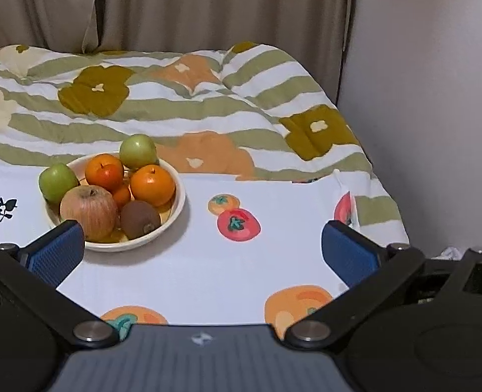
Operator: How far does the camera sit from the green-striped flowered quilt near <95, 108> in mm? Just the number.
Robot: 1029
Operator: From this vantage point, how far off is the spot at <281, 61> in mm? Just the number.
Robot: 1198
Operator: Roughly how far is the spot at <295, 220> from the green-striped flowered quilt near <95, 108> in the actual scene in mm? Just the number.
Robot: 771
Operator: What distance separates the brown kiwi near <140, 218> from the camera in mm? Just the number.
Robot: 445
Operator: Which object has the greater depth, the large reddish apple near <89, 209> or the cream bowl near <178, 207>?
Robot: cream bowl
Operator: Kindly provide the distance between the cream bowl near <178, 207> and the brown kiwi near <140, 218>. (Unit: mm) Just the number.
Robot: 55
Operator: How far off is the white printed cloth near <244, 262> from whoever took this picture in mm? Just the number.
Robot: 464
